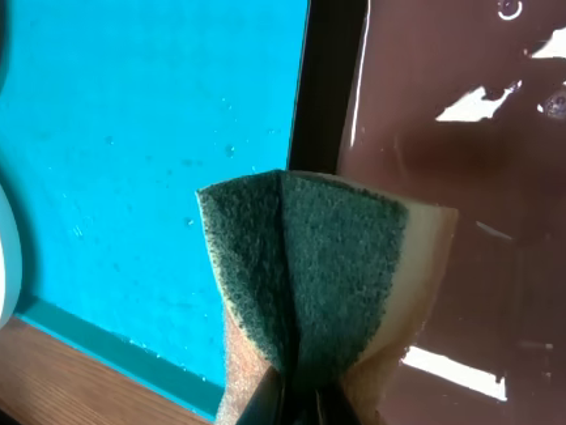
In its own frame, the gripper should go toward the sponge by 1 centimetre to the right and 3 centimetres up.
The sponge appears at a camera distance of 9 centimetres.
